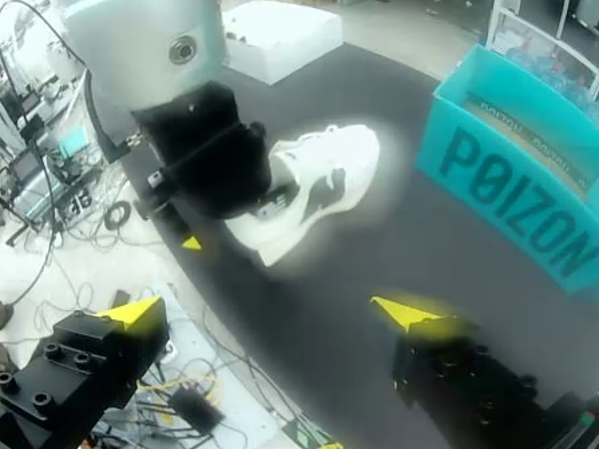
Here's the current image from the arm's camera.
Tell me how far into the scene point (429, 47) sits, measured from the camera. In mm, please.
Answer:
2070 millimetres
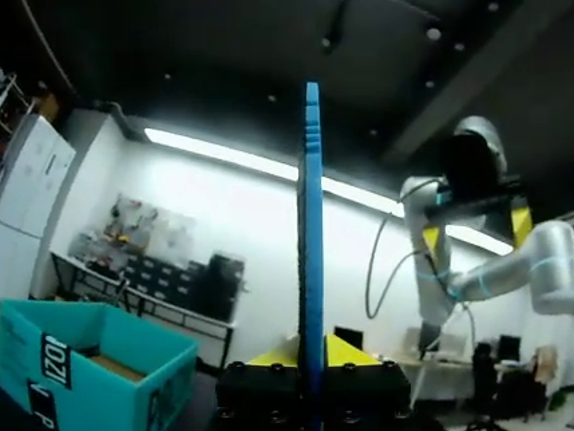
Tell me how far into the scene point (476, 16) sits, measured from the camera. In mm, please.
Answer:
1302 millimetres
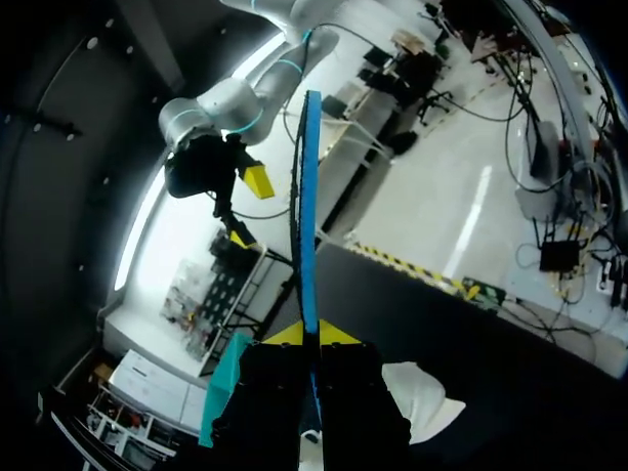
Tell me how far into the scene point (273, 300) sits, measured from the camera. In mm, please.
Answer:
3196 millimetres
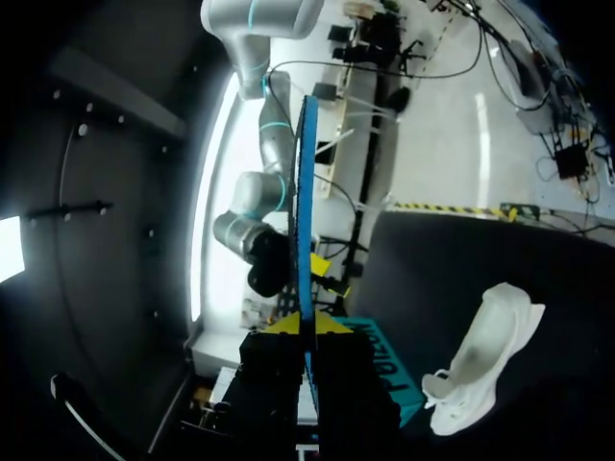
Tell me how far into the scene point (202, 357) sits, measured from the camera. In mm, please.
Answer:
2811 millimetres
